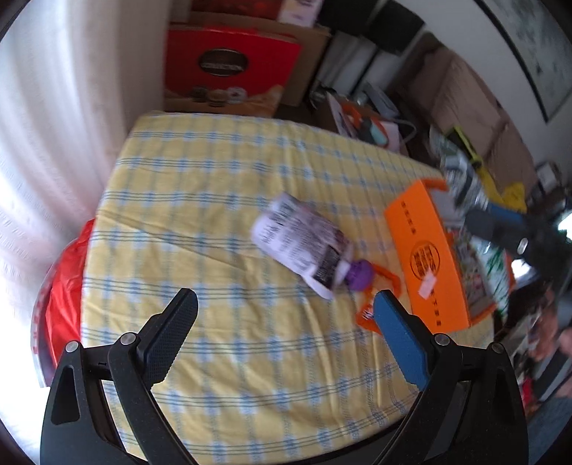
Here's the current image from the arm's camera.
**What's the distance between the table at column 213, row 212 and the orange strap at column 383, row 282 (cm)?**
18.9

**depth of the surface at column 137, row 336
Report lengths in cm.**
6.5

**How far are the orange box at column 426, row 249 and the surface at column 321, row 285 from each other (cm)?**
12.8

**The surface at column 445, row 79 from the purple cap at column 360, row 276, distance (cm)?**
101.5

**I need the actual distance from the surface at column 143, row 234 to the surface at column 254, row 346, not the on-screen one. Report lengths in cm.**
13.7

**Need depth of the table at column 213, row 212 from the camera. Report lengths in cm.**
20.9

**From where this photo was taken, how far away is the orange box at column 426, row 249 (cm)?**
21.4

